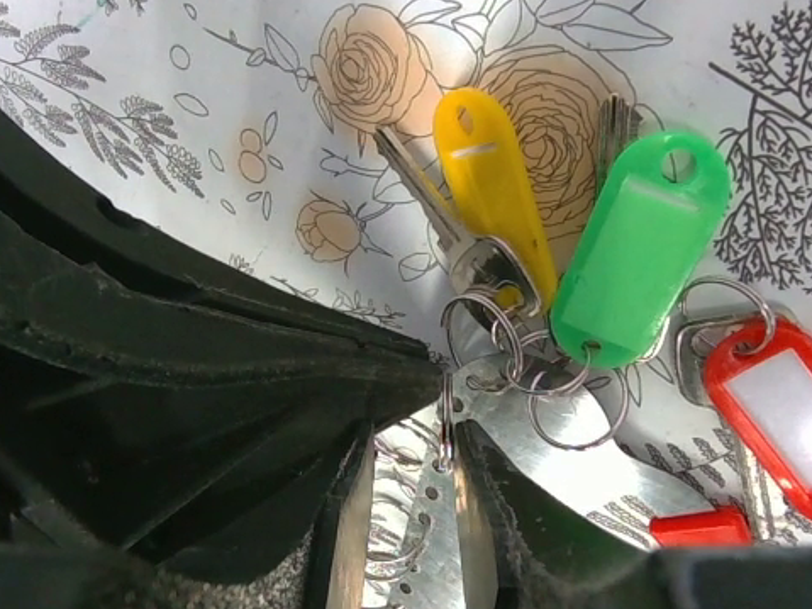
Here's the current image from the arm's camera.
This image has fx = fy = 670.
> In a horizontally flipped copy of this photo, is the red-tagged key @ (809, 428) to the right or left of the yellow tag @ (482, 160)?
Left
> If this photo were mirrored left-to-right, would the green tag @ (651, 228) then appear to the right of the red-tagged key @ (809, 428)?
Yes
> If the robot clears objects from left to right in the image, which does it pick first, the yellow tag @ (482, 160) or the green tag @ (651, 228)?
The yellow tag
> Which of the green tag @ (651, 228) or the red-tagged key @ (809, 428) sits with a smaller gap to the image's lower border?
The red-tagged key
